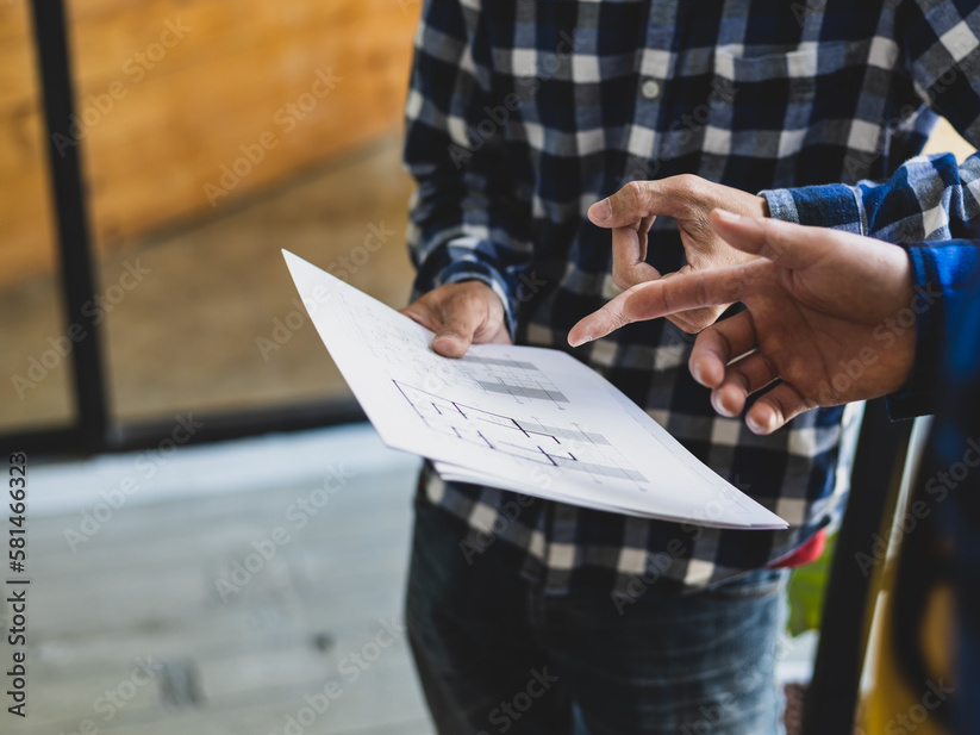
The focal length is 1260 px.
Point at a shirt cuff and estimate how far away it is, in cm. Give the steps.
Position in the image: (931, 318)
Endpoints: (910, 416), (948, 242)
Span in pixels = √((948 − 910)² + (416 − 242)²) = 178 px
Actual span ≈ 9.9 cm
Depth = focal length × actual span ÷ span in pixels = 1260 × 9.9 ÷ 178 = 70.1 cm
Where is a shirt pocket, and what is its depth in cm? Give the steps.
Position in the image: (763, 100)
Endpoints: (730, 151), (797, 50)
Span in pixels = √((797 − 730)² + (151 − 50)²) = 121 px
Actual span ≈ 8.6 cm
Depth = focal length × actual span ÷ span in pixels = 1260 × 8.6 ÷ 121 = 89.6 cm
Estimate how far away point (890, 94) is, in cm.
87.8
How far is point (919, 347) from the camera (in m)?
0.706
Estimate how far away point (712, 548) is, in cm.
92.7
